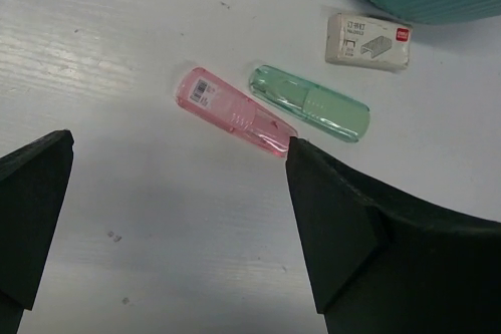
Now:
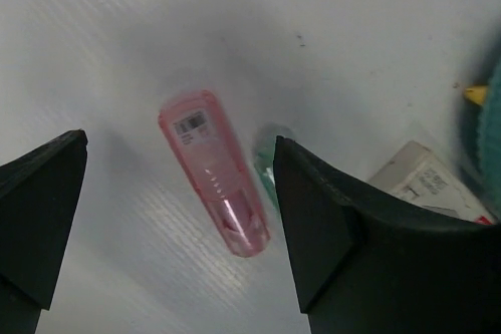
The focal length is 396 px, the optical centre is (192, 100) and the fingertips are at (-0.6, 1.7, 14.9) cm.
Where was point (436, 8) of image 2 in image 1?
out of view
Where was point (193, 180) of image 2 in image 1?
[225, 124]
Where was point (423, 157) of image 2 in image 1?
[340, 19]
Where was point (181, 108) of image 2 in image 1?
[188, 85]
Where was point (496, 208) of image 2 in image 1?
[399, 16]
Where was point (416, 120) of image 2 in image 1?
[322, 5]
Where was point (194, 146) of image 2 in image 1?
[211, 102]
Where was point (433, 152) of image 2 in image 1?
[343, 13]
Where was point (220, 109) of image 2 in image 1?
[210, 73]
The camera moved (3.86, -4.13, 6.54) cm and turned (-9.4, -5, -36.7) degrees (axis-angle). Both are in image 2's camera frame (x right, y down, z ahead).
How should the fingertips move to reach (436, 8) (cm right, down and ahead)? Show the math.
In image 1: out of view, so can't triangulate
Depth by eye ~ 17.2 cm
Right of the camera = (x - centre x) * depth / focal length = (436 - 192) * 17.2 / 396 = 10.6 cm
Down from the camera = (y - centre y) * depth / focal length = (8 - 100) * 17.2 / 396 = -4.0 cm
Offset = (right, down, depth) - fingertips = (10.6, -4.0, 17.2) - (-0.6, 1.7, 14.9) = (11.2, -5.7, 2.3) cm
Would closing now pinch that exact spot? no
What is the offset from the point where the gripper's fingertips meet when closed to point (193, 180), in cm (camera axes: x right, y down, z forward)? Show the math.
In image 1: (225, 124)
Lens distortion: small
With the camera's turn undone = (225, 124) rotated by (9.4, 5, 36.7) degrees = (257, 89)
Disparity in y = 89 - 180 = -91 px
Pixels from centre = 89 - 100 = -11 px
Depth = (focal length * move down - pixels from centre * move ahead) / disparity = (396 * (-4.13) - (-11) * 6.54) / (-91) = (-1635.48 - (-71.94)) / (-91) = -1563.54 / (-91) = 17.2 cm
Right of the camera = (x - centre x) * depth / focal length = (193 - 192) * 17.2 / 396 = 0.0 cm
Down from the camera = (y - centre y) * depth / focal length = (180 - 100) * 17.2 / 396 = 3.5 cm
Offset = (right, down, depth) - fingertips = (0.0, 3.5, 17.2) - (-0.6, 1.7, 14.9) = (0.6, 1.8, 2.3) cm
Would closing now pinch that exact spot? no
